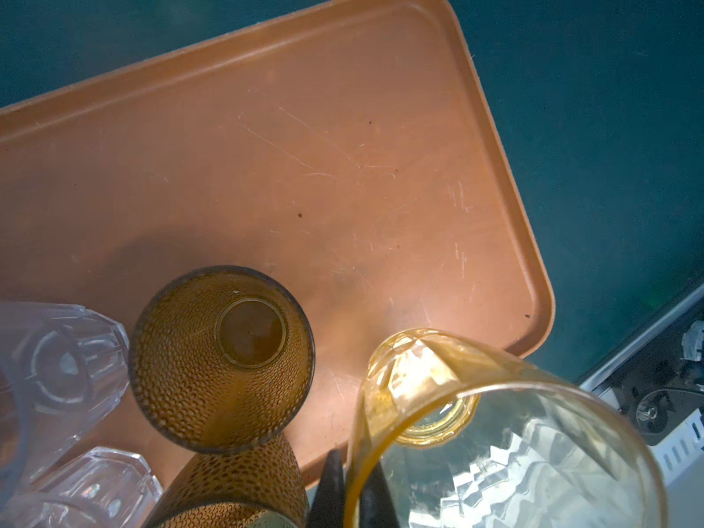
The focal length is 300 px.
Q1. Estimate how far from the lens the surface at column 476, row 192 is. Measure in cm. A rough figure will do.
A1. From the lens, the surface at column 476, row 192 is about 23 cm away.

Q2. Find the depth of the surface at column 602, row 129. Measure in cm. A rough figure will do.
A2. The range from the camera to the surface at column 602, row 129 is 27 cm.

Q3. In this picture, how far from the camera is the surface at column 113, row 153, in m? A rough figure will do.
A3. In camera coordinates, the surface at column 113, row 153 has a depth of 0.18 m.

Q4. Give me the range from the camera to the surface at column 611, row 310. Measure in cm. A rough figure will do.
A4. The camera sees the surface at column 611, row 310 at a depth of 26 cm.

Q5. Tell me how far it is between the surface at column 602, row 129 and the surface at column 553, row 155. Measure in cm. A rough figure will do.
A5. Measured in 3D, the distance from the surface at column 602, row 129 to the surface at column 553, row 155 is 5 cm.

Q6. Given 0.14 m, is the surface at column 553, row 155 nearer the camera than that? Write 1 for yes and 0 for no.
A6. 0

